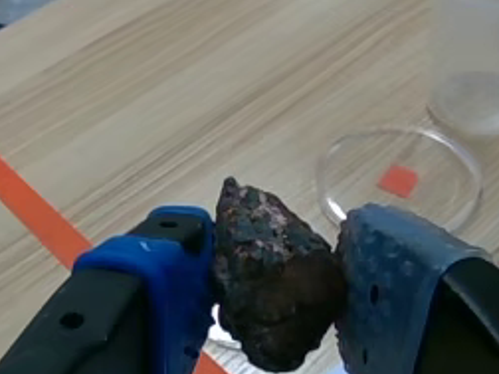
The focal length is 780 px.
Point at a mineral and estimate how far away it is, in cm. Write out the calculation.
Position in the image: (274, 280)
Endpoints: (214, 275), (343, 275)
Apparent span = 343 - 214 = 129 px
Physical span: about 2.3 cm
Depth = focal length * physical span / apparent span = 780 * 2.3 / 129 = 13.9 cm
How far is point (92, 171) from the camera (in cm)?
48.3
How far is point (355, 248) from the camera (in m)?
0.137
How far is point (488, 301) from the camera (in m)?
0.103
